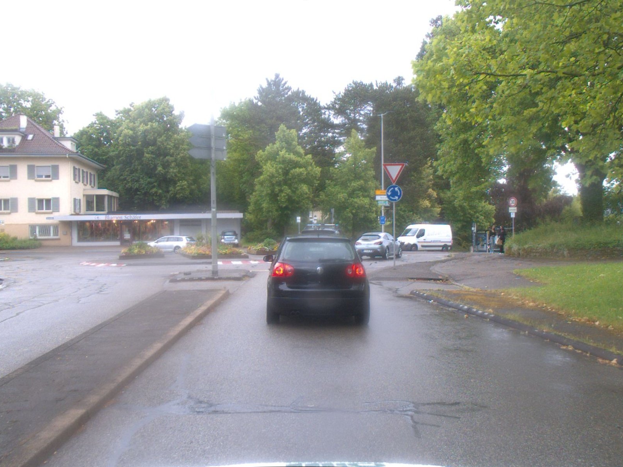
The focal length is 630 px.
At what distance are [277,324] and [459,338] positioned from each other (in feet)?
9.37

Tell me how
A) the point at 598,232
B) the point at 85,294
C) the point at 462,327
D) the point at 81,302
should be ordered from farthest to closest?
the point at 598,232 → the point at 85,294 → the point at 81,302 → the point at 462,327

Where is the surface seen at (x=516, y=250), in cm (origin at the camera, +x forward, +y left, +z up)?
(3044, -990, -78)

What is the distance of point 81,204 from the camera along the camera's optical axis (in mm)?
68603

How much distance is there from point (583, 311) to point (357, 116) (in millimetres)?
66278

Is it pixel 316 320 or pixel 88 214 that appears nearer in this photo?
pixel 316 320

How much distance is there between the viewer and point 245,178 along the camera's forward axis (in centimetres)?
7217

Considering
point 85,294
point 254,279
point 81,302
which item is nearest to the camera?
point 81,302

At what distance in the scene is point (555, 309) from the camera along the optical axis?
11.7 m

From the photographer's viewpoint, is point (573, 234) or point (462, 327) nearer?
point (462, 327)

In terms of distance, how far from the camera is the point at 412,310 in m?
12.4

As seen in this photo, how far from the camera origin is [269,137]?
6466cm

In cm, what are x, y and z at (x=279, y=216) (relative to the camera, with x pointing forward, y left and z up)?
(5807, 293, 147)

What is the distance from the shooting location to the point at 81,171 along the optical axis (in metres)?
68.9

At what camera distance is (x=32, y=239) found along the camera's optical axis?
6273cm

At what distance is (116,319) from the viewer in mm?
10150

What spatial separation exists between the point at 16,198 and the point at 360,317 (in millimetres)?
61404

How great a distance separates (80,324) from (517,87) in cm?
892

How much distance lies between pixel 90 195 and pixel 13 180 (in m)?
10.7

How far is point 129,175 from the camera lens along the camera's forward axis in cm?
7824

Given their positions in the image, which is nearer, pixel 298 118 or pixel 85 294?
pixel 85 294

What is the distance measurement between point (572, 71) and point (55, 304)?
1185 centimetres

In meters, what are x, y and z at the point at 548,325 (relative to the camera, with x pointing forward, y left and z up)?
(9.61, -3.60, -1.34)
